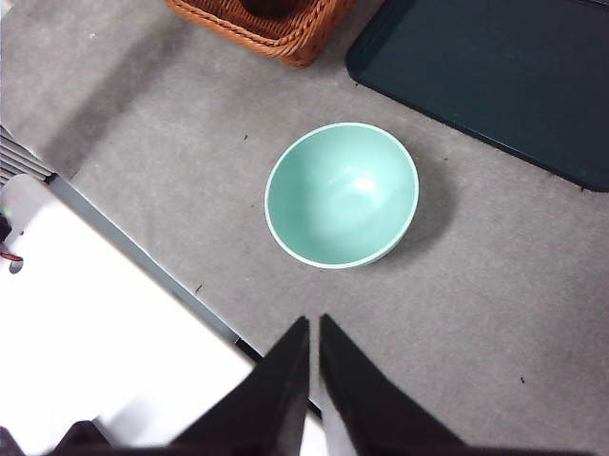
- Euclidean distance the spot at pixel (x=318, y=342) to the bowl located at (x=342, y=195) (centimetres): 13
- the spot at pixel (x=98, y=139) camera depth (centimetres): 50
- sensor-to-bowl located at (x=342, y=195) distance (centimetres): 38
- distance camera to the spot at pixel (x=252, y=383) (centimetres): 8
- distance camera to the spot at pixel (x=195, y=28) (centimetres): 51
- the spot at pixel (x=54, y=164) depth value (centimetres): 50
- camera range gap the spot at pixel (x=49, y=386) over the spot at pixel (x=318, y=342) (centimetres): 6
- depth of the spot at pixel (x=130, y=441) (centimetres): 37
